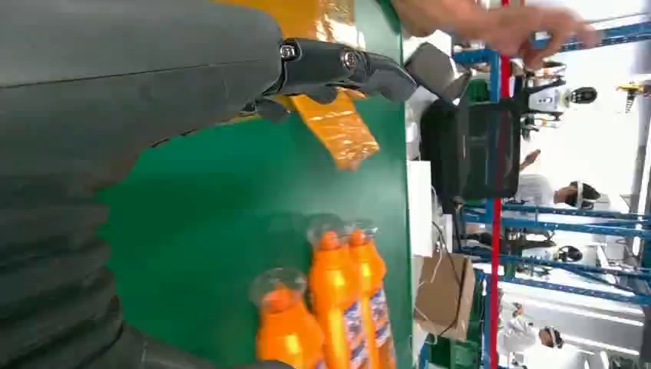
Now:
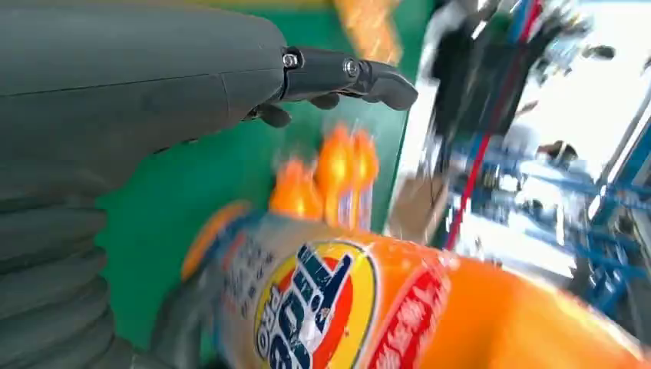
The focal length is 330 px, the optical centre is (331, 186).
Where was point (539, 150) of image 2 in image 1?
[556, 197]
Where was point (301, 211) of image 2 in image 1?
[296, 351]
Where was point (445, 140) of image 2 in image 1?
[455, 210]
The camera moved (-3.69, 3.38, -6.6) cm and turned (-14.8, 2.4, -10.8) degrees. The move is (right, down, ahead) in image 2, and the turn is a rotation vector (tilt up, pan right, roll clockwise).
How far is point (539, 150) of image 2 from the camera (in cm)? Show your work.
Same point in image 1: (556, 197)
Lens distortion: small
With the camera's turn undone = (556, 197) rotated by (14.8, -2.4, 10.8) degrees = (540, 152)
Shift in y = 152 − 150 = 2 px, too small to triangulate
Depth by eye ≈ 252.4 cm
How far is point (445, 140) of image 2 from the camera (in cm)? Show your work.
Same point in image 1: (455, 210)
Lens distortion: small
With the camera's turn undone = (455, 210) rotated by (14.8, -2.4, 10.8) degrees = (442, 146)
Shift in y = 146 − 140 = 6 px, too small to triangulate
Depth by eye ≈ 117.6 cm
